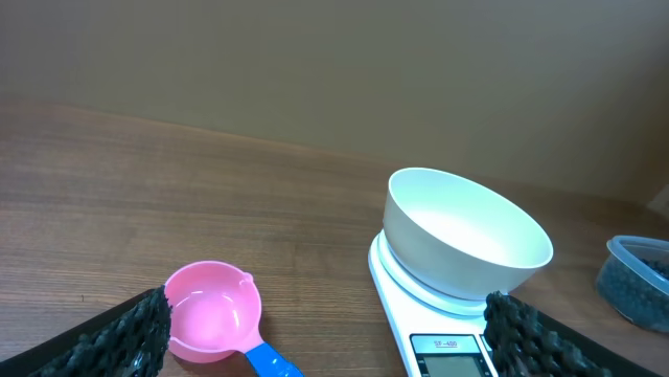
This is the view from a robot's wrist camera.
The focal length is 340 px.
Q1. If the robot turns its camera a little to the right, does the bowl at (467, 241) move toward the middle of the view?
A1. Yes.

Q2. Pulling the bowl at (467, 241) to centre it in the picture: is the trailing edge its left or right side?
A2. Right.

